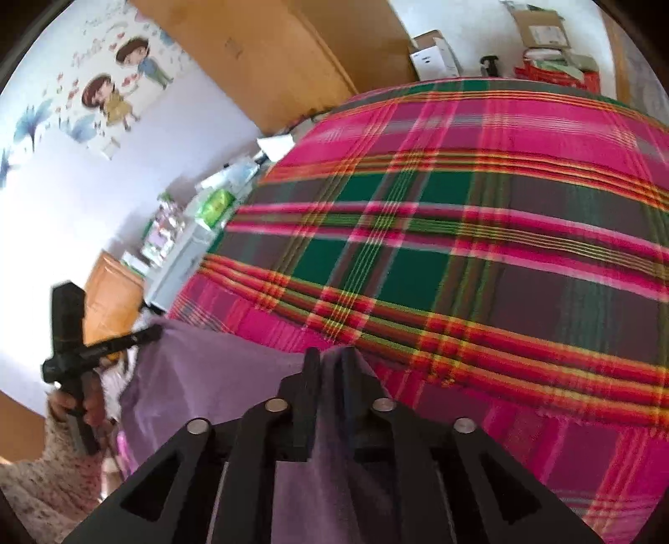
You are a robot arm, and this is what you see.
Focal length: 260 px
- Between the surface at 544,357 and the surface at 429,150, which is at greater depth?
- the surface at 429,150
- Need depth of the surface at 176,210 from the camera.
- 100.1 cm
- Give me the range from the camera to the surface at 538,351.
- 8.9 cm
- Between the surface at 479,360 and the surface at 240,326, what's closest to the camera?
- the surface at 479,360
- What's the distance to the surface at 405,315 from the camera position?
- 13.7 cm
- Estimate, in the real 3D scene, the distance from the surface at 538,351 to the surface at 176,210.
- 128.7 cm
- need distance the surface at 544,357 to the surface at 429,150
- 18.6 cm
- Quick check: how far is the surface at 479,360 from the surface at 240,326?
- 18.2 cm
